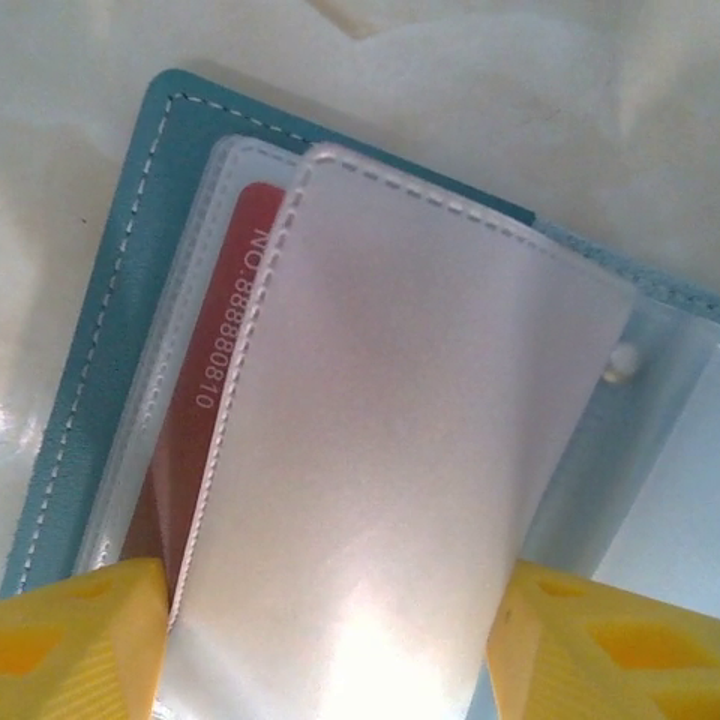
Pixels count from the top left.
Using the camera on my hand, how far up or down is the red credit card at (177,465) from where I point? I need it in inches.

Up by 0.8 inches.

depth from camera for the red credit card at (177,465)
I need it in inches.

3.6 inches.

Is the tool tip left of the red credit card at (177,465)? True or false?

False.

